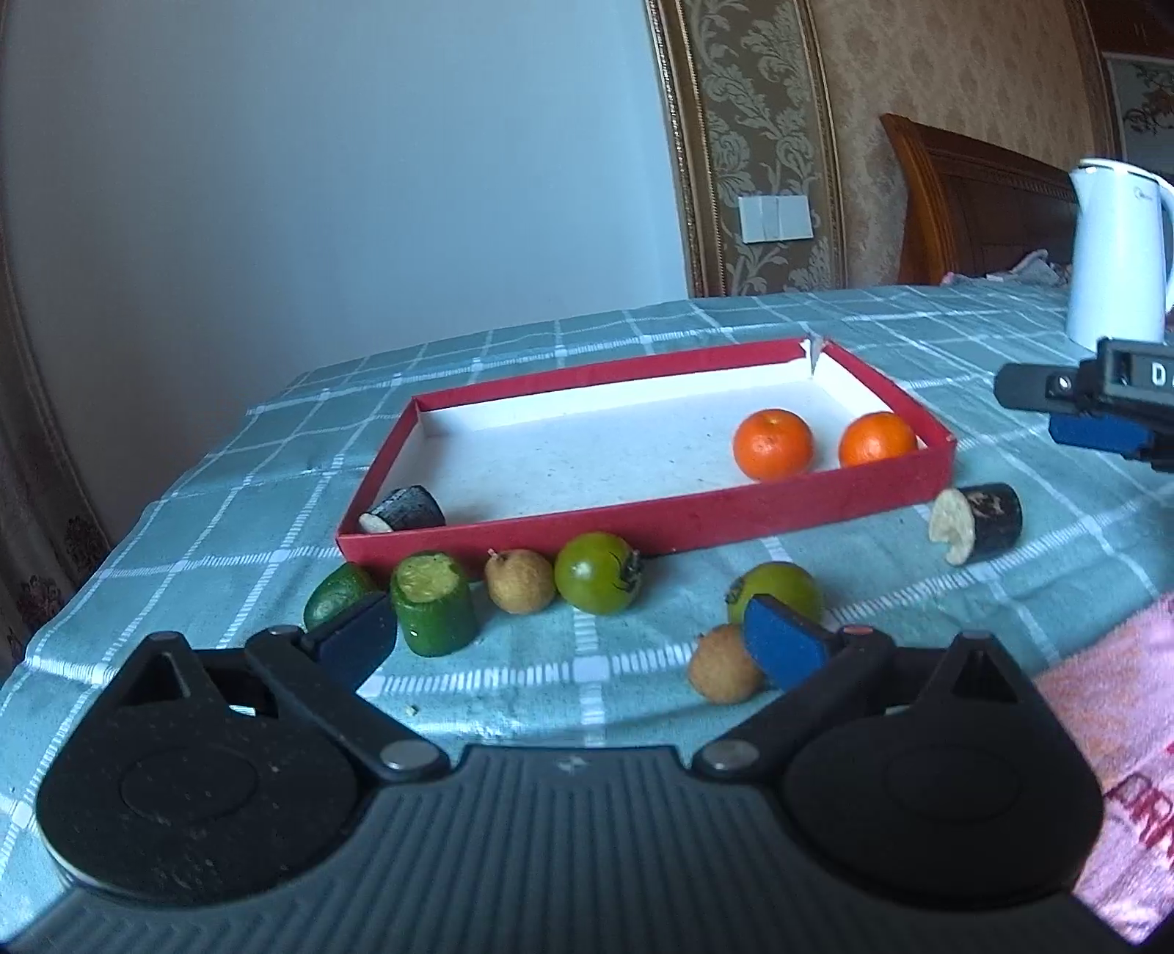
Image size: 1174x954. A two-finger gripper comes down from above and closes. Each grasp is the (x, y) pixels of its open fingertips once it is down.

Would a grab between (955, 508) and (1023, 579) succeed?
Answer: Yes

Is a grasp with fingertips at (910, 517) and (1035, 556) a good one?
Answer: Yes

